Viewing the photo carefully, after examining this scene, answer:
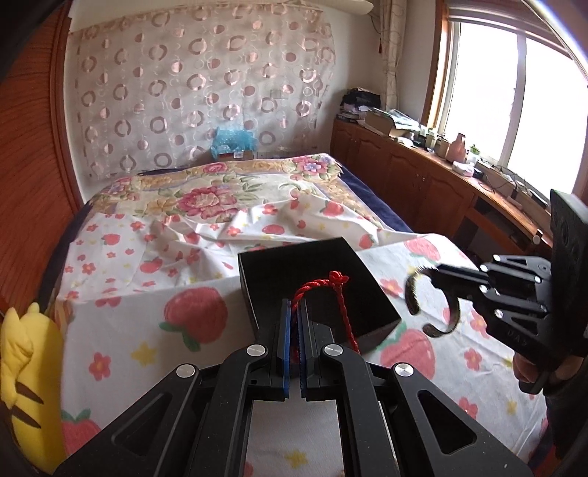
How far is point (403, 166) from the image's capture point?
1.383m

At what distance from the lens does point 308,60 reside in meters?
1.439

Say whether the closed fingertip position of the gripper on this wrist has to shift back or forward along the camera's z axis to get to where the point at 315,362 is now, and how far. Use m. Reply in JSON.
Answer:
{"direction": "back", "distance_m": 0.056}

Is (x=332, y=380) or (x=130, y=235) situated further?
(x=130, y=235)

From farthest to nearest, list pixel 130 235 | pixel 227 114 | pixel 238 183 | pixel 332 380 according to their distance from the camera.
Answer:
pixel 227 114 → pixel 238 183 → pixel 130 235 → pixel 332 380

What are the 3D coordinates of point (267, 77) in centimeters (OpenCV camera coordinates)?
(-21.8, -143.2, 146.7)

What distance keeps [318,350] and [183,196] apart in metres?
1.060

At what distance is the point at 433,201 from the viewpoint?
1219 millimetres

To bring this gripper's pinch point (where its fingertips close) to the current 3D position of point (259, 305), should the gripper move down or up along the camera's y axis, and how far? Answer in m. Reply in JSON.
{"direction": "down", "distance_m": 0.028}

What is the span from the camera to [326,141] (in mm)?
2072

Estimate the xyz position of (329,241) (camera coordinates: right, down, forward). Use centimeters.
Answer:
(4.2, -0.9, 26.3)

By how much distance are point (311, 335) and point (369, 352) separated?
167 millimetres

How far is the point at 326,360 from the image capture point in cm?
7.4

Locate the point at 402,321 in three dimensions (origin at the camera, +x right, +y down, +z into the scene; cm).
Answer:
(13.6, 9.0, 25.0)

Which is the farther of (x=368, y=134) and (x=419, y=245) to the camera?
(x=368, y=134)

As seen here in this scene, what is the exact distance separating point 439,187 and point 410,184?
24.2 centimetres

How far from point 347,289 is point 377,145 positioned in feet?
5.494

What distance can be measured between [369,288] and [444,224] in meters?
1.303

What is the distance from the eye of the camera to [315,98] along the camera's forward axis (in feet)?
5.590

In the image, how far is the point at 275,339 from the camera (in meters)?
0.089

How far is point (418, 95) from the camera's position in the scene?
4.561 feet

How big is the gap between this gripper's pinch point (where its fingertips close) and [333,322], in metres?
0.099

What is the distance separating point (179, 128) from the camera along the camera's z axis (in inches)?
58.11

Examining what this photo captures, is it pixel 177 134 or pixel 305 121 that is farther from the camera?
pixel 305 121

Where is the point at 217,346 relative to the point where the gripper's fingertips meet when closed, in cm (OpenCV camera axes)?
(-7.8, 6.4, 7.7)

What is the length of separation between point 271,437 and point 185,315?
159 millimetres

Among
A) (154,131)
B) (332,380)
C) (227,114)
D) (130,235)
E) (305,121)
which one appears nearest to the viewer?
(332,380)
